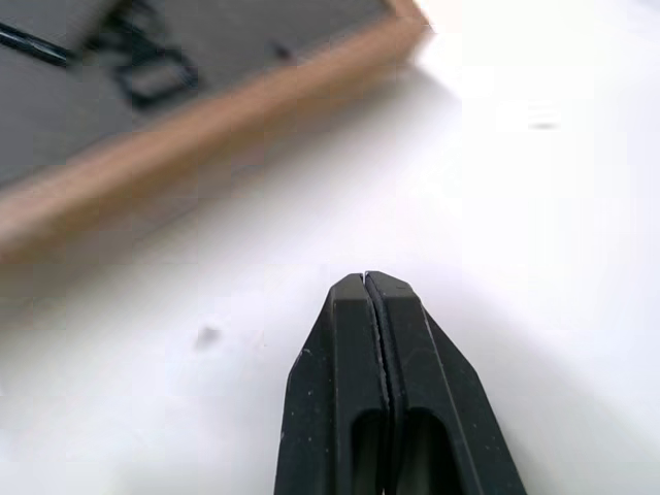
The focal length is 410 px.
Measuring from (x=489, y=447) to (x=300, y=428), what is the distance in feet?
0.087

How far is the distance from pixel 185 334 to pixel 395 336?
54mm

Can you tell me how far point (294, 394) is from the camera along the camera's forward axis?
63 mm

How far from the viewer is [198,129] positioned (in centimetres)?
10.3

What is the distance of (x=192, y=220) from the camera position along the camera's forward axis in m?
0.110

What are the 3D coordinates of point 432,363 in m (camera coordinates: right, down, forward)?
(0.017, 0.018, 0.064)

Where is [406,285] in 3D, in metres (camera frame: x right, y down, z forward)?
(0.017, 0.008, 0.084)

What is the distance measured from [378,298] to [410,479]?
0.030 metres

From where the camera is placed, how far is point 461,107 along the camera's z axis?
0.142 metres

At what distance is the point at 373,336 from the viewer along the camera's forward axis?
0.227ft

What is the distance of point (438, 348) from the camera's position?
6.9 centimetres

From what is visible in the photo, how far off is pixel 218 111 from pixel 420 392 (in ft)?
0.276

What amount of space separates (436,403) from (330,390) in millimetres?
16

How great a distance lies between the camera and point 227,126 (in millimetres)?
106

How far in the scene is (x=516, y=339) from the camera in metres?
0.103

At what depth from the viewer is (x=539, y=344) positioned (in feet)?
0.339

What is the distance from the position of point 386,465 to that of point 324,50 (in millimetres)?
109

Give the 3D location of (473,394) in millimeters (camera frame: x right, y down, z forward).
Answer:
(23, 23, 63)
